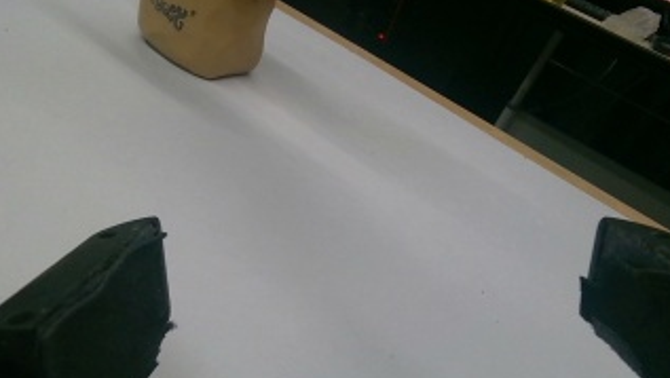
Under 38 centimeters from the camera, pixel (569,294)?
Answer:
Yes.
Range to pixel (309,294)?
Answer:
18.3 centimeters.
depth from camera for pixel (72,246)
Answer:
16.1 centimeters.
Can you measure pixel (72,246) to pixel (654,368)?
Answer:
16.9 centimeters.
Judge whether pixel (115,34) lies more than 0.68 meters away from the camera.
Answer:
No.
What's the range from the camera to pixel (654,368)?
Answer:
7.1 centimeters.
